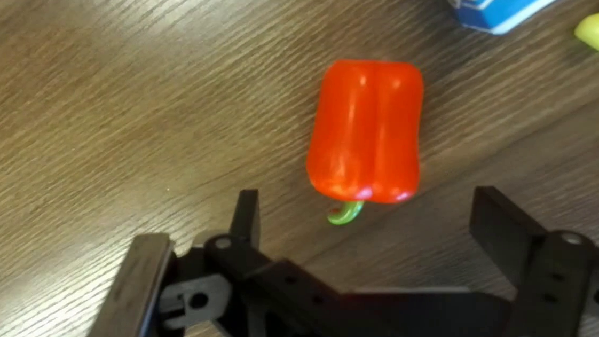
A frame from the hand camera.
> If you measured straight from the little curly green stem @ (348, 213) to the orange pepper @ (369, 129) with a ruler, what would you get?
2.4 in
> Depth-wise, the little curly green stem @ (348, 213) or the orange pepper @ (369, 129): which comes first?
The orange pepper
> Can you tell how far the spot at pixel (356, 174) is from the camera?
6.6 in
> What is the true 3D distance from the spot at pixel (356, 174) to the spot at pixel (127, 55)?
5.1 in
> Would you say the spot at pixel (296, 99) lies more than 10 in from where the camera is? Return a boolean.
False
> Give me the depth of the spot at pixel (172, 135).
8.3 in
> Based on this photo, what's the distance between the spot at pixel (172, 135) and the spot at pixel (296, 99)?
2.8 in
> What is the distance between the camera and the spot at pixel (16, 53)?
7.9 in
